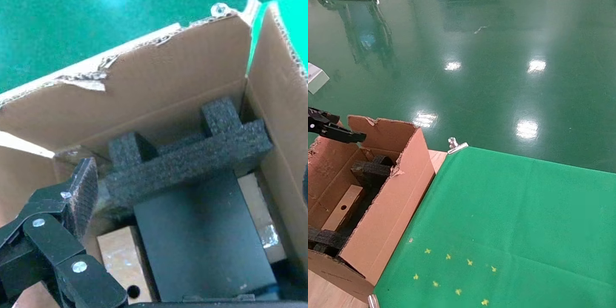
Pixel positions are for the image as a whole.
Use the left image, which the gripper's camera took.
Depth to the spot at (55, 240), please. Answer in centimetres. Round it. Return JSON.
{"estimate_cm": 10}

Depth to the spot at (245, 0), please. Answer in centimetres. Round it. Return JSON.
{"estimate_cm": 46}

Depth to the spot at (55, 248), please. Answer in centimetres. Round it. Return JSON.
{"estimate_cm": 10}

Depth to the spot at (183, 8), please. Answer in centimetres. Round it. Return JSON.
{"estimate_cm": 48}

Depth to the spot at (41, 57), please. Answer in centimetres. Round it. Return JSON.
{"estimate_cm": 51}

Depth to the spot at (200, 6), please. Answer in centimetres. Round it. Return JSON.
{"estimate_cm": 47}

